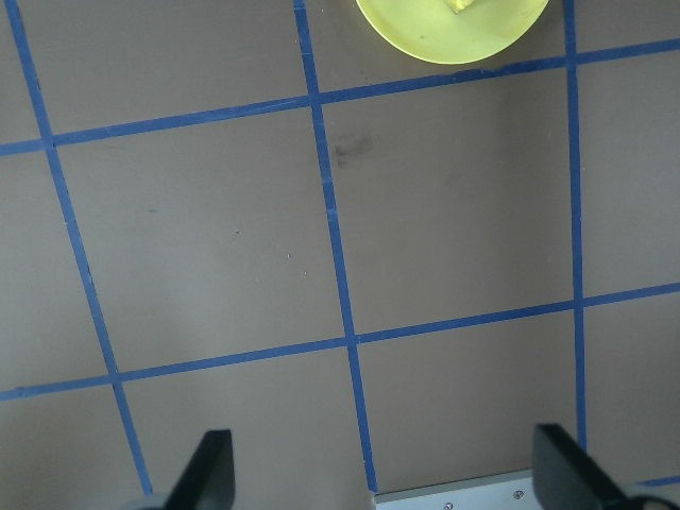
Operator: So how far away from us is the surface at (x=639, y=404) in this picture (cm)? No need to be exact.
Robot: 54
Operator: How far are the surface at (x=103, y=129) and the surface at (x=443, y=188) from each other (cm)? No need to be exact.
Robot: 32
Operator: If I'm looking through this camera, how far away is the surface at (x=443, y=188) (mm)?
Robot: 470
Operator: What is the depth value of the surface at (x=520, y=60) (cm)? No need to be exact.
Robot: 44
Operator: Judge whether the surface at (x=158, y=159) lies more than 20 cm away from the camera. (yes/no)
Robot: yes
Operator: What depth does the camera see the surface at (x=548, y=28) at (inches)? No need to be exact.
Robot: 17
